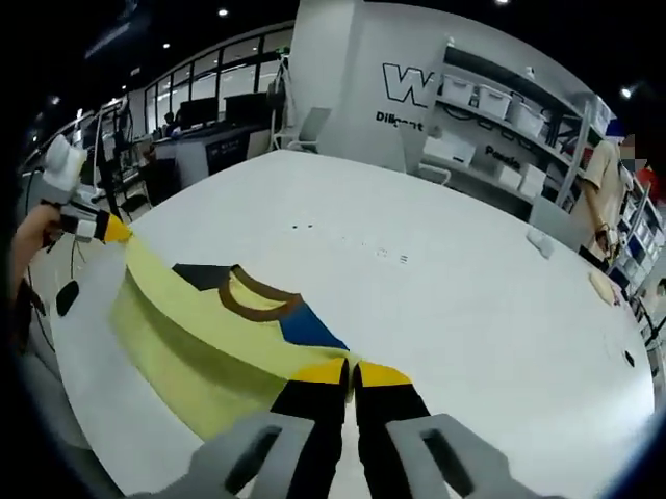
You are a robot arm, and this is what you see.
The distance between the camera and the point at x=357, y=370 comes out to 10.2 centimeters.
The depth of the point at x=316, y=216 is 48.5 centimeters.
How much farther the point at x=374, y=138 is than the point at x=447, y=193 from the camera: 144.2 centimeters.
